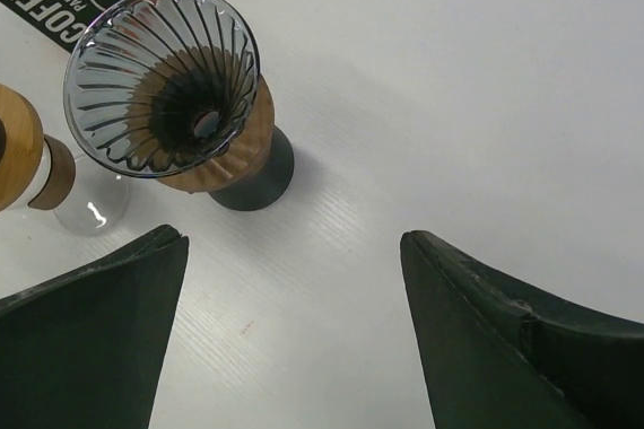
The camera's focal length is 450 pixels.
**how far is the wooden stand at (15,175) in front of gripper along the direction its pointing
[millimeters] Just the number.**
110

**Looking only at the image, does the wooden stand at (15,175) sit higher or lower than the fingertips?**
higher

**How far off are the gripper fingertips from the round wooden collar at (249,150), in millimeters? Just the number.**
139

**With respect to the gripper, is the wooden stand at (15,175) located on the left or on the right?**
left

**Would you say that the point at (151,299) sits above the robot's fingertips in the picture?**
no

